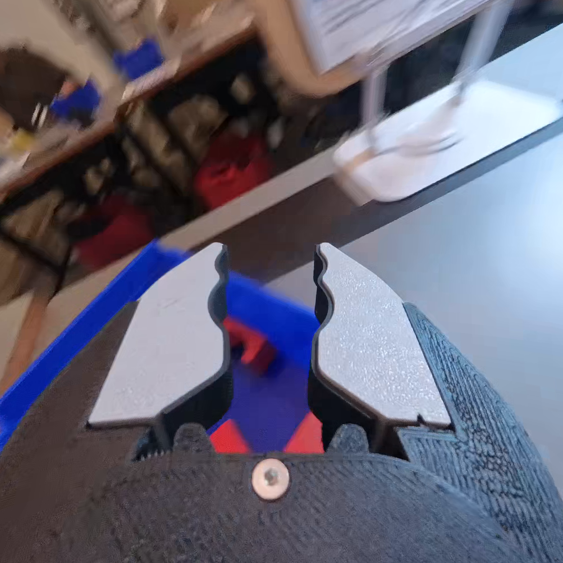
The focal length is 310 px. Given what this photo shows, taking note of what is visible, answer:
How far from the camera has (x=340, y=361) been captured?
7.6 centimetres

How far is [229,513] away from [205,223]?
18.79 inches

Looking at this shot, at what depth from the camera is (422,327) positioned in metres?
0.087

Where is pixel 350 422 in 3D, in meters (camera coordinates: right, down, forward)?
(0.015, 0.031, 0.070)

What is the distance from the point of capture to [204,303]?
9.2 cm

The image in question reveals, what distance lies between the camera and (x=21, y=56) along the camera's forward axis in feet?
5.203

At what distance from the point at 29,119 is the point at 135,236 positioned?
31.14 inches

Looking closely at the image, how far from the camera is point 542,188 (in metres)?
0.312

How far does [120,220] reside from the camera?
67.86 inches

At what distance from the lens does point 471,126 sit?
39.3 centimetres

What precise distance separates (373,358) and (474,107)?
0.483m

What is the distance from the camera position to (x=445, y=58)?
1.828m

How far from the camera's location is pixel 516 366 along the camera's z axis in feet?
0.780

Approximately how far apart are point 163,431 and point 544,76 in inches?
23.04

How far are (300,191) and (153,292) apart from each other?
38.5 centimetres

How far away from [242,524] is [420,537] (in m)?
0.025

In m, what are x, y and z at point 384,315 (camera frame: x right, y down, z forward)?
(0.029, 0.009, 0.090)

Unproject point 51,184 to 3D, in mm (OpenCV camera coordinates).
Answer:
(-1125, -481, 1455)
